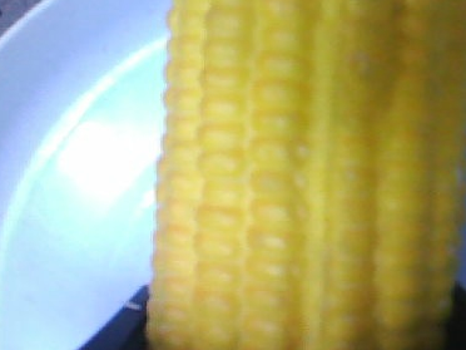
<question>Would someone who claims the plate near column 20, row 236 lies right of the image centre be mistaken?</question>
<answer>yes</answer>
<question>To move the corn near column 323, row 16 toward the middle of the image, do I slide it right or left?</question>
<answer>left</answer>
